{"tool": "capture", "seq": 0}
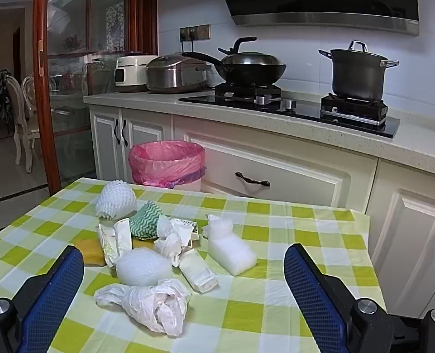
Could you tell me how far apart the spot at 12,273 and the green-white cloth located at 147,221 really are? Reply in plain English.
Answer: The 3D distance between the spot at 12,273 and the green-white cloth located at 147,221 comes to 28.8 cm.
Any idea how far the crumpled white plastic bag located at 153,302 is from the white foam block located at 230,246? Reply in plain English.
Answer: Going straight from the crumpled white plastic bag located at 153,302 to the white foam block located at 230,246 covers 19.1 cm.
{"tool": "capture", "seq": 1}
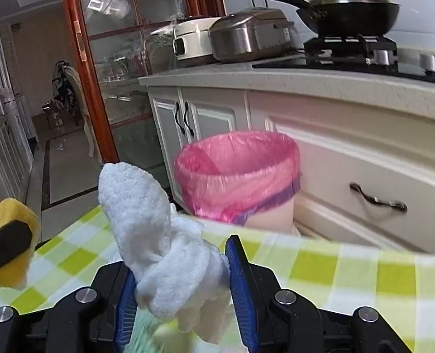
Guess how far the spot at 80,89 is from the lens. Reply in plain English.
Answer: The z-distance from the camera to the spot at 80,89 is 222.4 cm.
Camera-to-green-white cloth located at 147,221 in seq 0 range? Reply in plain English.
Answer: The green-white cloth located at 147,221 in seq 0 appears at a camera distance of 48.0 cm.
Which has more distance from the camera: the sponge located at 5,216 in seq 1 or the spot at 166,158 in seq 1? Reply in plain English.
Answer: Comparing the sponge located at 5,216 in seq 1 and the spot at 166,158 in seq 1, the more distant object is the spot at 166,158 in seq 1.
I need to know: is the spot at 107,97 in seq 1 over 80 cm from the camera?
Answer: Yep.
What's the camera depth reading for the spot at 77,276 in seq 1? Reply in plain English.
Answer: In camera coordinates, the spot at 77,276 in seq 1 has a depth of 36.6 cm.
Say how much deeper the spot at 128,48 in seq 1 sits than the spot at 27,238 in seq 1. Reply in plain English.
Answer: Measured from the camera, the spot at 128,48 in seq 1 sits behind the spot at 27,238 in seq 1 by 121.7 cm.
